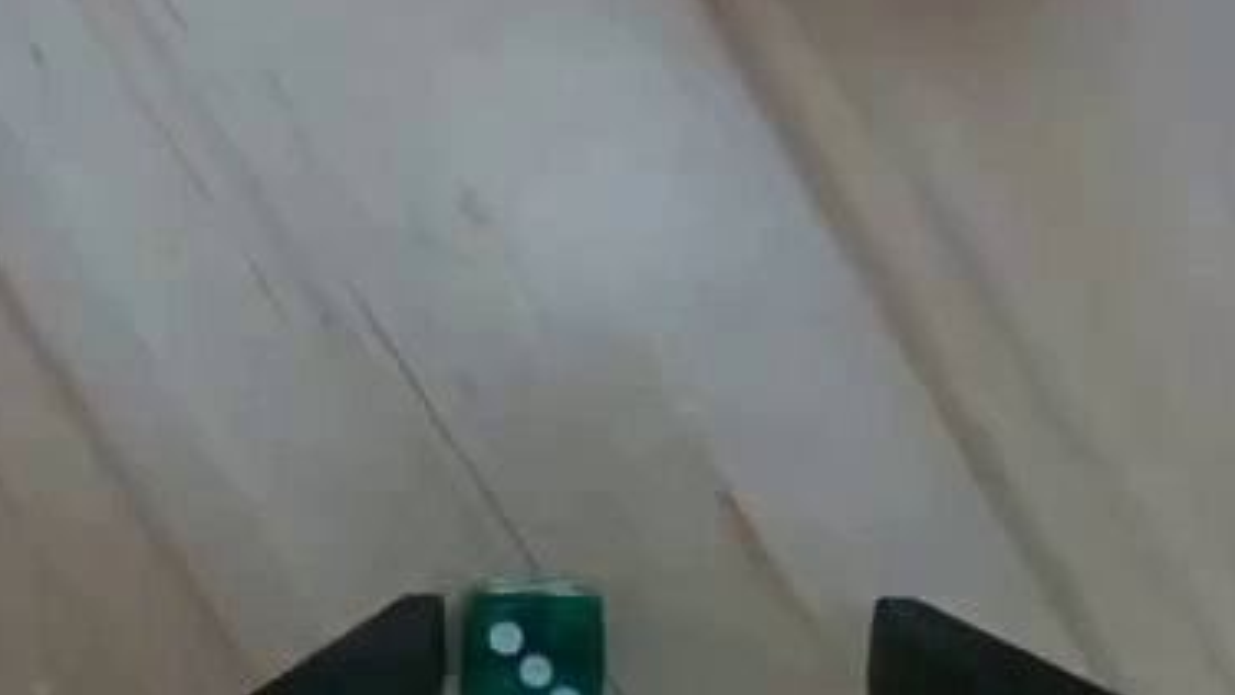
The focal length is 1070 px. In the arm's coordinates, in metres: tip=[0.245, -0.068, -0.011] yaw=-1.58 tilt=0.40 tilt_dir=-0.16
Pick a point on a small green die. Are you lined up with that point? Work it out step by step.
Small green die: pixel (535, 667)
Where the gripper would land: (651, 629)
Offset right in the image ≈ -0.013 m
Offset up in the image ≈ -0.003 m
Image right, in the arm's axes = (cos(yaw), sin(yaw)) = (cos(-1.58), sin(-1.58)) = (-0.009, -1.000)
Image up, in the arm's axes = (-sin(yaw), cos(yaw)) = (1.000, -0.009)
Move = offset right × image right + offset up × image up = -0.013 × (-0.009, -1.000) + (-0.003) × (1.000, -0.009) = (-0.003, 0.013) m
Goal = tip + move = (0.245, -0.068) + (-0.003, 0.013) = (0.242, -0.055) m
Distance to move = √((-0.003)² + 0.013²) = 0.013 m
Lined up (within 0.02 m)? 0.013 < 0.02, so yes
